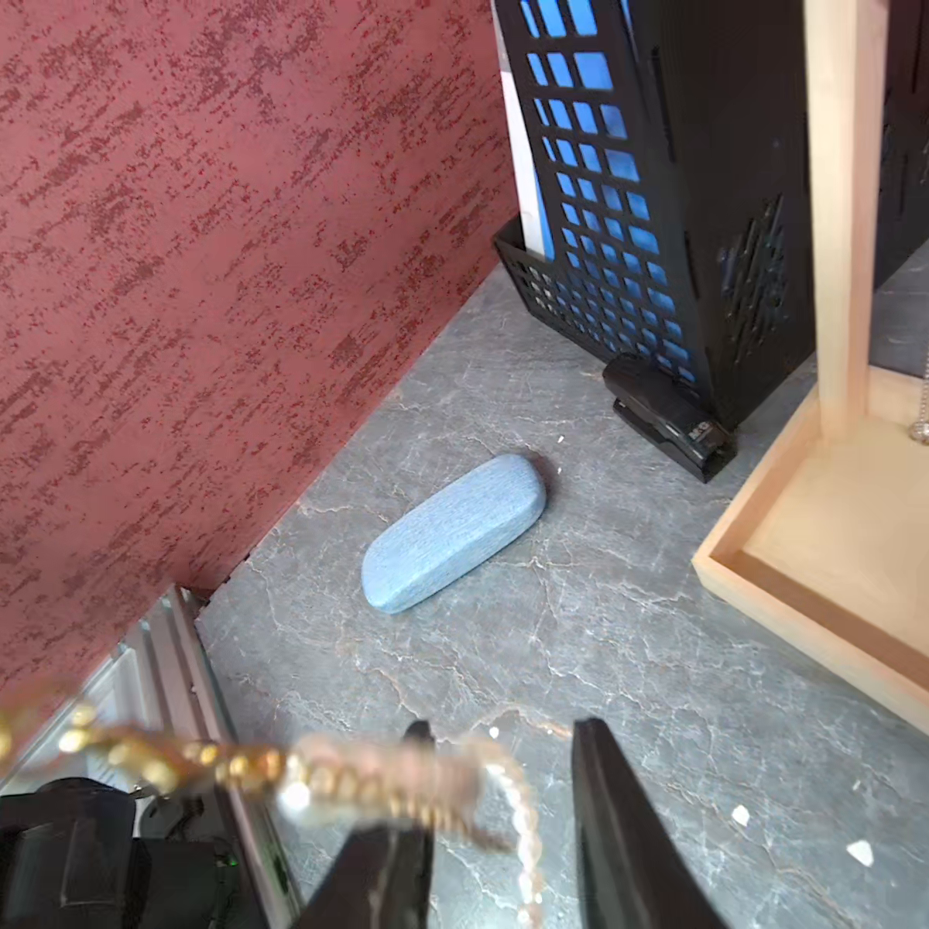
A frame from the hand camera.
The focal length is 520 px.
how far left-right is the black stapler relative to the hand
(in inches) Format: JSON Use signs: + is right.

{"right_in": 4.1}

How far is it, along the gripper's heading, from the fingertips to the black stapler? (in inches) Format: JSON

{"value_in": 10.5}

